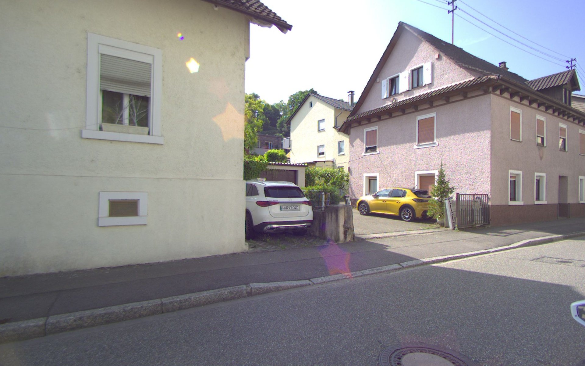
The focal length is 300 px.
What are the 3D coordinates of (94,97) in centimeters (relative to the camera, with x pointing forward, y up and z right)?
(554, 155, -370)

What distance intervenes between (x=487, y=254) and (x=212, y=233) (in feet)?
22.5

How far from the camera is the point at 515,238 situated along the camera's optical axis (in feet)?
30.9

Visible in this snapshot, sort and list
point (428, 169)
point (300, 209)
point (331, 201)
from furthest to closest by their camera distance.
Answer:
point (428, 169) > point (331, 201) > point (300, 209)

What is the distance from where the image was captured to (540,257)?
7066 mm

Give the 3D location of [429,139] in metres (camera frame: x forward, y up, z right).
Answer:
(14.46, 2.11, 6.51)

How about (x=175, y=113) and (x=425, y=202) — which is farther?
(x=425, y=202)

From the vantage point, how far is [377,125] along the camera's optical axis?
17244 millimetres

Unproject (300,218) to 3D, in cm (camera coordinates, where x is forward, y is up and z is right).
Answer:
(843, -89, 17)

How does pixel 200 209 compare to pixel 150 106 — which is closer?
pixel 150 106

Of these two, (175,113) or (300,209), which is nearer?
(175,113)

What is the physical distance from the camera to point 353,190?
62.0 feet

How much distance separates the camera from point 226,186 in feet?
22.0

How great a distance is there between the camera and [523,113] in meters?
13.9

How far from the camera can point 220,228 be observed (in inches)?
261

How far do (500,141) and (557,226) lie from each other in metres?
3.85

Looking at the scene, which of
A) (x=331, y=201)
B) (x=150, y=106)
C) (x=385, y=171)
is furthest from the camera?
(x=385, y=171)

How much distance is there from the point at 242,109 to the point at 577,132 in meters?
21.2

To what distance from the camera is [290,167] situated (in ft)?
51.0

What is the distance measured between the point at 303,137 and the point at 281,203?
27.7m

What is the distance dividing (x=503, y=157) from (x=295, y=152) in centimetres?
2529

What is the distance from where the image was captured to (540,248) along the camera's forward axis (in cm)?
828

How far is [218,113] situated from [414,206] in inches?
379
